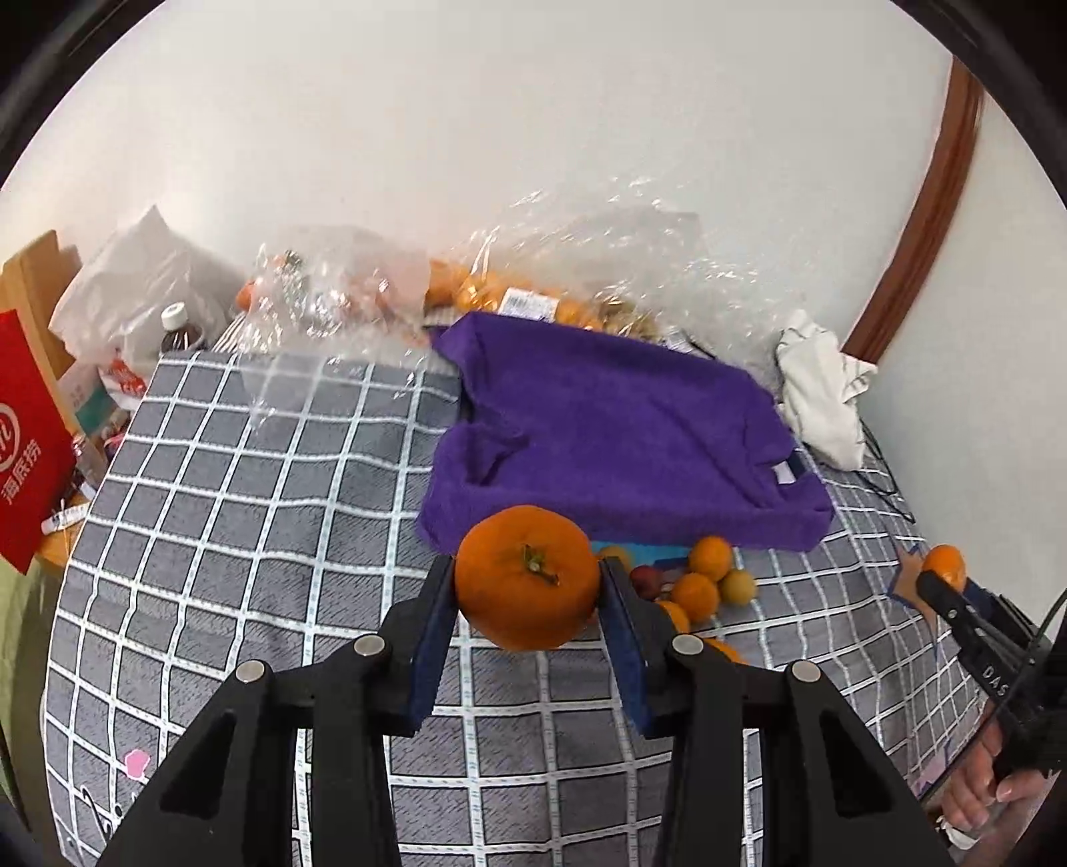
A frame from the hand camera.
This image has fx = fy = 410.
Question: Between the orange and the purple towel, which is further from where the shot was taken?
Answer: purple towel

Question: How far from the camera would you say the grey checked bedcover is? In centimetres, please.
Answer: 20.9

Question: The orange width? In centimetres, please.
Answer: 3.8

